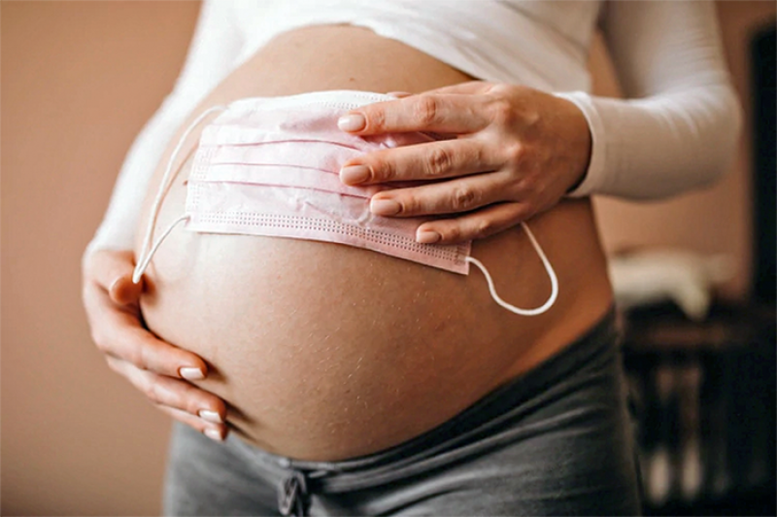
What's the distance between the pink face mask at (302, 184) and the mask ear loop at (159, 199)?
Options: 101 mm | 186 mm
101 mm

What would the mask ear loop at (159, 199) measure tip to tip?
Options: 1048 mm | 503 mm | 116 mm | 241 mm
116 mm

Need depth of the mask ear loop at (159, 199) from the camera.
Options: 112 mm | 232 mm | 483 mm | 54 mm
483 mm

